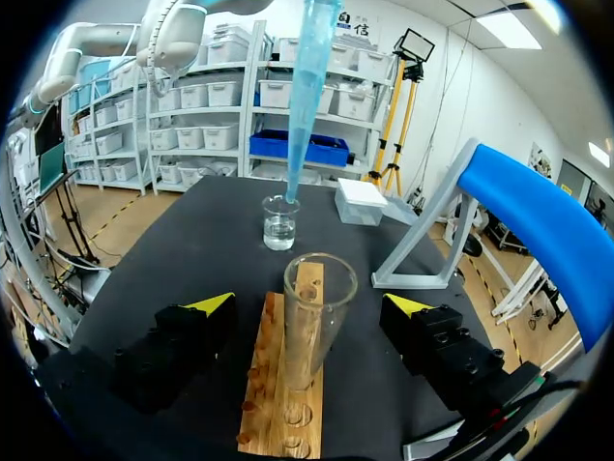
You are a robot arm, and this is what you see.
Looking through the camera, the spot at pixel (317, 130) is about 204 cm away.
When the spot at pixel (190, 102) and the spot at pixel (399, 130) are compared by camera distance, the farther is the spot at pixel (399, 130).
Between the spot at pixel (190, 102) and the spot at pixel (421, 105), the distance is 245 cm.
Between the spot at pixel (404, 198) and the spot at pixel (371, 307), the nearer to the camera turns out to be the spot at pixel (371, 307).
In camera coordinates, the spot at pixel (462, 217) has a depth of 25 cm.
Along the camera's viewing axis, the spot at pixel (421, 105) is 173 cm out.
